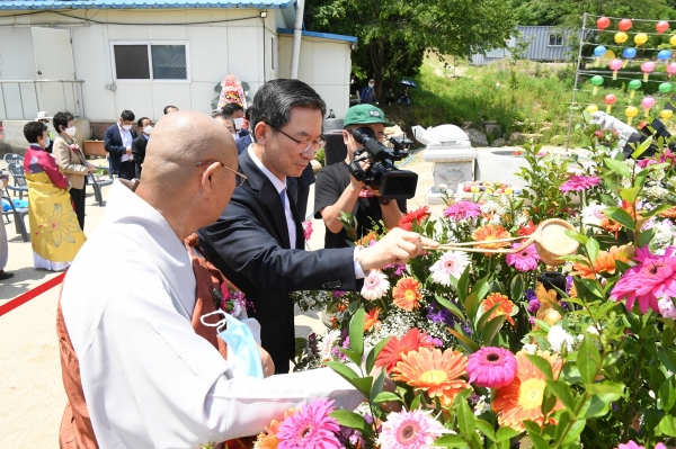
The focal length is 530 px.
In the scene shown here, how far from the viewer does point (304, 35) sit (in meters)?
14.5

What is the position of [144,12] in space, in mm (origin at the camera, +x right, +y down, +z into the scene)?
(-4307, -4722, 11906)

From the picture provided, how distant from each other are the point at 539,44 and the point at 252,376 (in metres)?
36.4

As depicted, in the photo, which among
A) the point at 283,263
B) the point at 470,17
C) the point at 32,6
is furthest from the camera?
the point at 470,17

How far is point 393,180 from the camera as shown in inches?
76.8

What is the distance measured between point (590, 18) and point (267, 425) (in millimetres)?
26430

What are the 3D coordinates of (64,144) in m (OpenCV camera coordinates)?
(-3.05, -0.89, 5.96)

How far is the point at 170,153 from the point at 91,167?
627cm

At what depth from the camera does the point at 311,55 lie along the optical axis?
1496 centimetres

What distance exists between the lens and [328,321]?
2590mm

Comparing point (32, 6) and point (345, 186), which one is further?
point (32, 6)

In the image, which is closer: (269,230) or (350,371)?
(350,371)

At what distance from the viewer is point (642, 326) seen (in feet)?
2.97

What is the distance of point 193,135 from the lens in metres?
1.17

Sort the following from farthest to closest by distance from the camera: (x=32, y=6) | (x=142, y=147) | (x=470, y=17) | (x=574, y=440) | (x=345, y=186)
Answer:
(x=470, y=17)
(x=32, y=6)
(x=142, y=147)
(x=345, y=186)
(x=574, y=440)

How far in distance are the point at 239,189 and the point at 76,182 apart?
5.11 meters

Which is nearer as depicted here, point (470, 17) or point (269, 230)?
point (269, 230)

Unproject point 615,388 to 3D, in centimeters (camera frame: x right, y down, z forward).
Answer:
(35, 21, 67)

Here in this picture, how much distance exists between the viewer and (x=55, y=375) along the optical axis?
11.8ft

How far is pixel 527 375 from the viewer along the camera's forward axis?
92cm

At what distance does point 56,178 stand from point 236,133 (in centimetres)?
210

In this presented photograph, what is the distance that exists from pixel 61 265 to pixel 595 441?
5969mm

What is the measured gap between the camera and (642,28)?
22578 millimetres
